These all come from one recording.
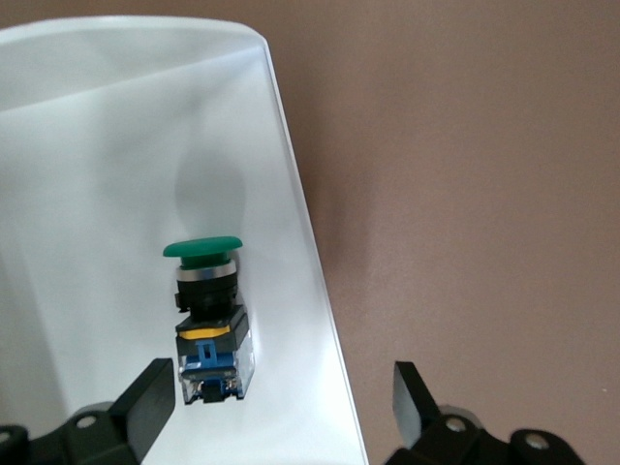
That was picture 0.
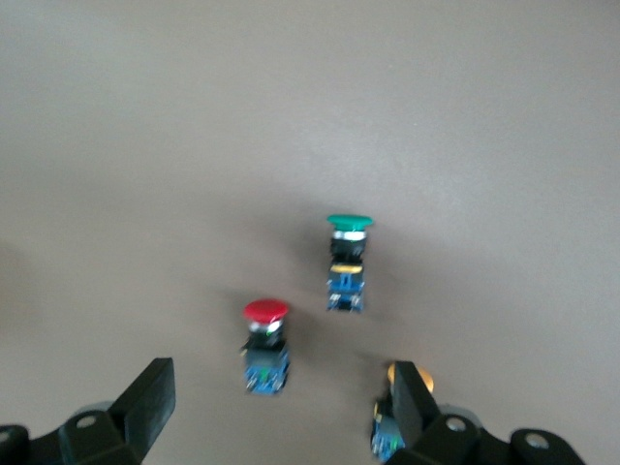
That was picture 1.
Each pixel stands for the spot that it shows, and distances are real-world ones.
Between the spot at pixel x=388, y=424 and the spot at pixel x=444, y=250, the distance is 15.8 cm.
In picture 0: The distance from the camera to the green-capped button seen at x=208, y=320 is 18.1 cm.
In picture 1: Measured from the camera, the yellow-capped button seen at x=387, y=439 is 32.0 cm away.
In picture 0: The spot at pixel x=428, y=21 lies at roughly 26.4 cm from the camera.
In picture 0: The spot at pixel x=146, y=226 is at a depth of 20.9 cm.
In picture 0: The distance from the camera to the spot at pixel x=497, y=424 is 28.8 cm.
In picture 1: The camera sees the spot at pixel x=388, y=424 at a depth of 32.0 cm.
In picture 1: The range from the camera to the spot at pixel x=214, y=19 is 32.9 cm.
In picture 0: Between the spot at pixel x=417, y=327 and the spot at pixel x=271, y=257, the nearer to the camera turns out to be the spot at pixel x=271, y=257.
